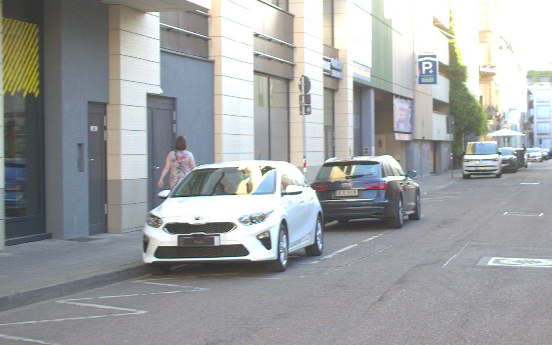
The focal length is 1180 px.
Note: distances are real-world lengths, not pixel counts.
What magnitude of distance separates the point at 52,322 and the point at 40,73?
8044 mm

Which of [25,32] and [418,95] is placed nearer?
[25,32]

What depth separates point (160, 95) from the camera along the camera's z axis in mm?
22318

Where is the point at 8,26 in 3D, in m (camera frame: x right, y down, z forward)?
(-3.67, -1.99, 16.21)

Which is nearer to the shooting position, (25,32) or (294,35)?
(25,32)

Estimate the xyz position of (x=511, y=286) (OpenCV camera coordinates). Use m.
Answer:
(2.64, 1.26, 13.33)

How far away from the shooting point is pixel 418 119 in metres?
57.3

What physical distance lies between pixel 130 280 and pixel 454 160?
195 feet

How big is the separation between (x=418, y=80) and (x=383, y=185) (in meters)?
34.5

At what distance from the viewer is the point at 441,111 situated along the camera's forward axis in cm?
6540

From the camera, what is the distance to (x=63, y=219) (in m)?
18.5

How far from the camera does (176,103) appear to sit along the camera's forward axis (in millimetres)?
23016

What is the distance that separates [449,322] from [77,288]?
14.9ft

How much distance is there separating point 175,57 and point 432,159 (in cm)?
4116

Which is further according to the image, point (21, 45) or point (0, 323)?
point (21, 45)

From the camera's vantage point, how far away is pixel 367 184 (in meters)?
23.0

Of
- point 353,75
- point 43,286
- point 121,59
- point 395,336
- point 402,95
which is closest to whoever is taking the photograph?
point 395,336

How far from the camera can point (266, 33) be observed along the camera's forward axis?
29886 millimetres

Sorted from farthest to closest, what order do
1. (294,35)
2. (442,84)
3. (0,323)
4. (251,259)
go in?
1. (442,84)
2. (294,35)
3. (251,259)
4. (0,323)

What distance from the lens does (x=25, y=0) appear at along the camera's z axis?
17.5 metres

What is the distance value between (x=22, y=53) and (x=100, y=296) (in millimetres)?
5980

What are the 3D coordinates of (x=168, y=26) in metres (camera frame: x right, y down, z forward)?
(-2.01, -2.70, 22.01)

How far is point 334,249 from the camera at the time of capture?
18359mm
